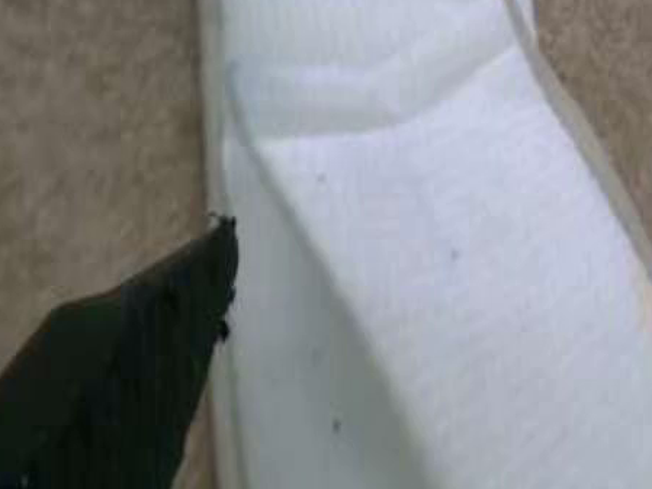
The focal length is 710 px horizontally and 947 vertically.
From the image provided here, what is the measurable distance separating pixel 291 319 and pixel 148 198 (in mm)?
53

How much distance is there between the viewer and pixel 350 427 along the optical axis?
13.6 centimetres

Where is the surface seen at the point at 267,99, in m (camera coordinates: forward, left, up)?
(0.166, 0.012, 0.025)

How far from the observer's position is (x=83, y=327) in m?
0.09

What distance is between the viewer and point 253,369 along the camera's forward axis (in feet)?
0.50

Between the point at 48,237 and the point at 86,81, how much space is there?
1.44 inches

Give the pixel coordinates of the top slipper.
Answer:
[453,312]

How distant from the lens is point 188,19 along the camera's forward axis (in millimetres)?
211

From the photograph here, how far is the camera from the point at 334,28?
0.556ft

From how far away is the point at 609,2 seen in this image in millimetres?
266

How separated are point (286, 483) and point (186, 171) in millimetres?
72

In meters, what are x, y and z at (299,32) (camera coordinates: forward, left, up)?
(0.171, 0.005, 0.038)

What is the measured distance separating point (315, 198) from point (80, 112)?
71 mm

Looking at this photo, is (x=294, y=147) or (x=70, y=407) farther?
(x=294, y=147)

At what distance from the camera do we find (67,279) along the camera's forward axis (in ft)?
0.55

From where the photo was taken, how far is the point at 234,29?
7.05 inches
